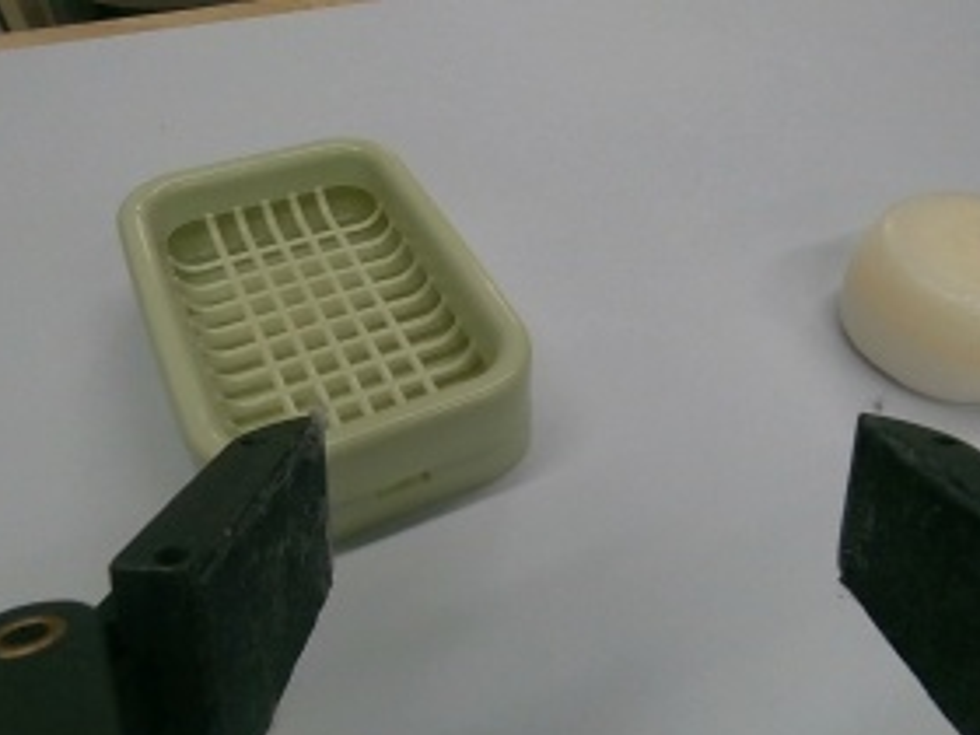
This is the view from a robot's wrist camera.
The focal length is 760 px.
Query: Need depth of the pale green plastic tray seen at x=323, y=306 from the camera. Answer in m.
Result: 0.214m
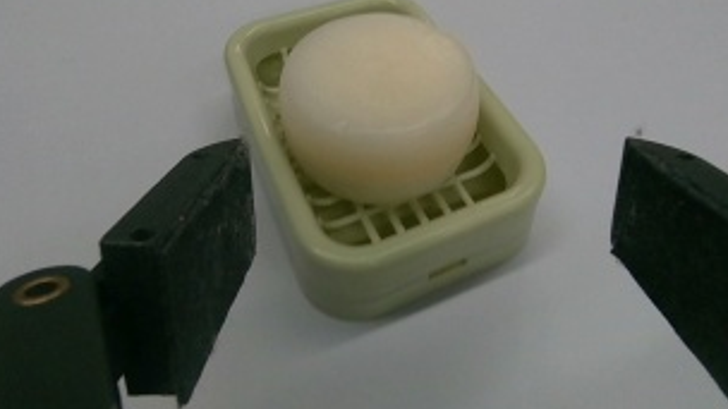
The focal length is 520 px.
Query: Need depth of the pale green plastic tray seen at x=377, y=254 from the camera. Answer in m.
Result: 0.144m
